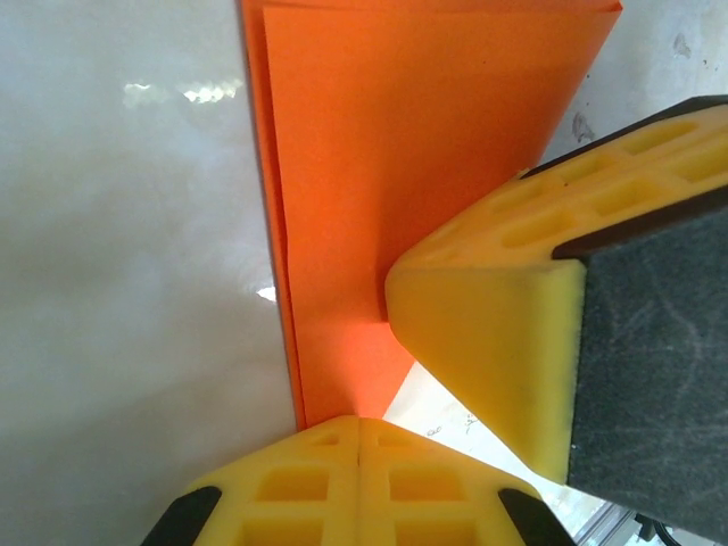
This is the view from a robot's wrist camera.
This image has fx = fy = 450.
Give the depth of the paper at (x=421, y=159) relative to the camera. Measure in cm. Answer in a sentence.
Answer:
The photo places the paper at (x=421, y=159) at a depth of 8.2 cm.
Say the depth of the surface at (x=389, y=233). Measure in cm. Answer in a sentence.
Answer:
The surface at (x=389, y=233) has a depth from the camera of 8.3 cm.
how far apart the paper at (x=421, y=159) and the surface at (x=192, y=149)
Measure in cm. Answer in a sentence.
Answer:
The segment joining the paper at (x=421, y=159) and the surface at (x=192, y=149) has a length of 4.2 cm.
